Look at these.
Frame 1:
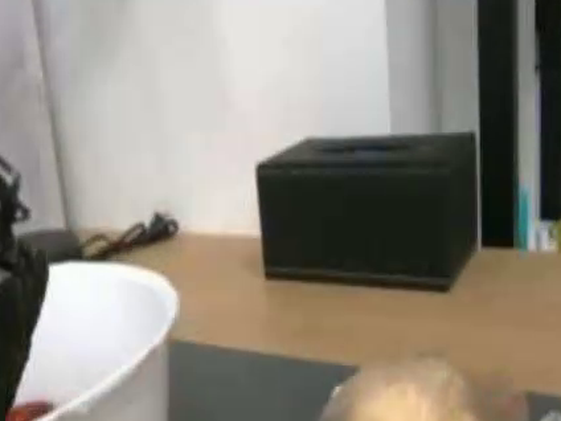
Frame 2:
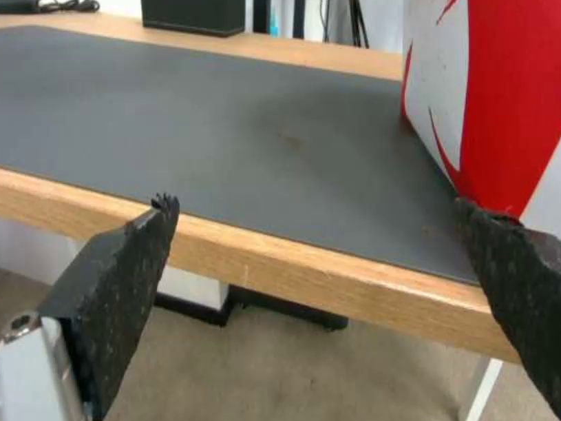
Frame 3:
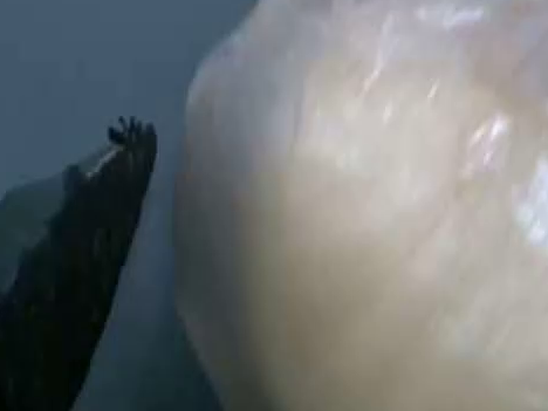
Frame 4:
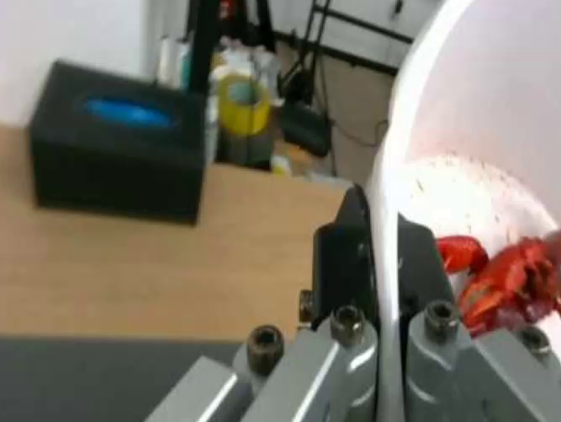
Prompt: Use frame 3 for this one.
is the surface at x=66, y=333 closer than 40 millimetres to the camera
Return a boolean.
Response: False

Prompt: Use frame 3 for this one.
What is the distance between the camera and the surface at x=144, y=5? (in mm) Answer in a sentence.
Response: The picture puts the surface at x=144, y=5 at a depth of 168 millimetres.

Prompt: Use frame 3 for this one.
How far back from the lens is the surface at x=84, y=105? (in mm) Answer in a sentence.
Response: The surface at x=84, y=105 appears at a camera distance of 148 millimetres.

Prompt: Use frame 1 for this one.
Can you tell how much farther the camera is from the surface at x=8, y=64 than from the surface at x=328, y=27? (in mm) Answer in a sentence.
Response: Compared with the surface at x=328, y=27, the surface at x=8, y=64 is farther from the lens by 188 millimetres.

